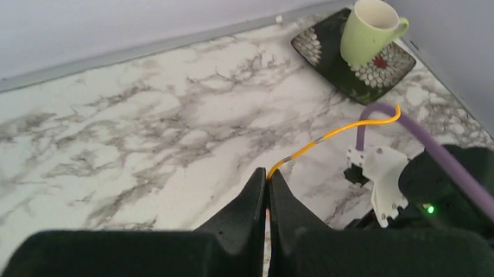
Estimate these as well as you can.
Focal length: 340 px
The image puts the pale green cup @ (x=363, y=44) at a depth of 59.4 cm.
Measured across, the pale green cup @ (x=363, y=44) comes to 8.1 cm.
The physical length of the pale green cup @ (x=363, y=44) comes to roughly 11.8 cm.
